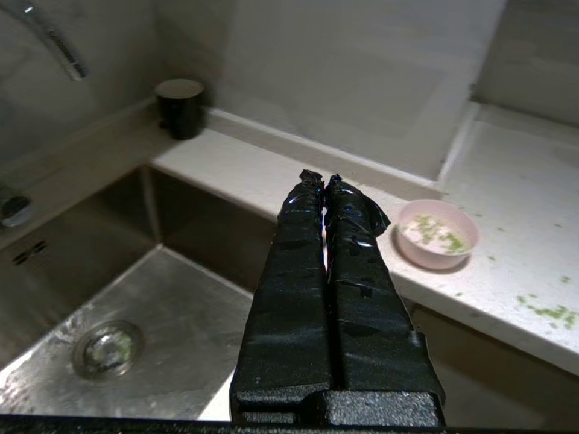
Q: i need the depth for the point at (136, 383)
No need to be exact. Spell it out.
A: sixty-four centimetres
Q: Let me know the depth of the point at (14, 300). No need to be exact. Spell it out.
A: sixty-one centimetres
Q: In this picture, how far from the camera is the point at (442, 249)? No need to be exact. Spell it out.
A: fifty-nine centimetres
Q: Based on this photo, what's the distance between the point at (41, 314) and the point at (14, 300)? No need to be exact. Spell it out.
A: seven centimetres
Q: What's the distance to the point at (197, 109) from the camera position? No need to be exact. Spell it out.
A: seventy-seven centimetres
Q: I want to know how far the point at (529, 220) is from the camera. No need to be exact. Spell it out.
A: sixty-eight centimetres
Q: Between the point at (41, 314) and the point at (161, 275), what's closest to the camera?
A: the point at (41, 314)
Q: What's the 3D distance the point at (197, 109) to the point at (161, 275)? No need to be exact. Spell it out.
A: thirty-four centimetres
